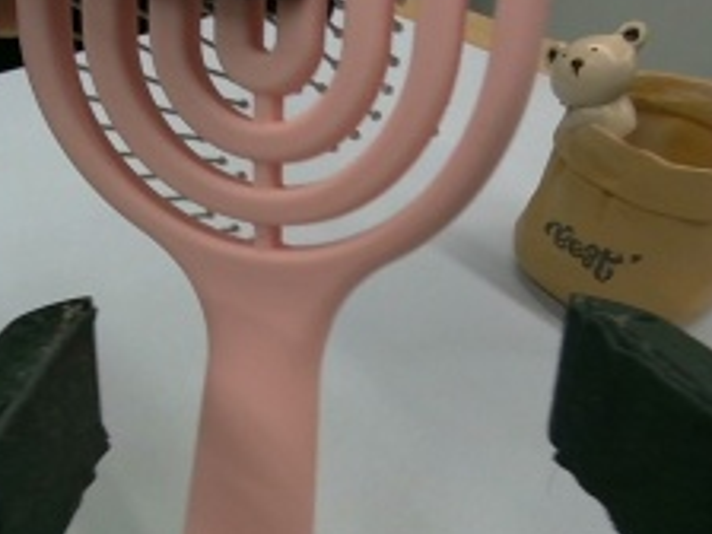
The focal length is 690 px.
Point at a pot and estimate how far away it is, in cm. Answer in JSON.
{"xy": [662, 205], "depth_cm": 22.8}
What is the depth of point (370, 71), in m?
0.100
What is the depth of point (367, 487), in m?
0.224
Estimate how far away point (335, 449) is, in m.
0.236
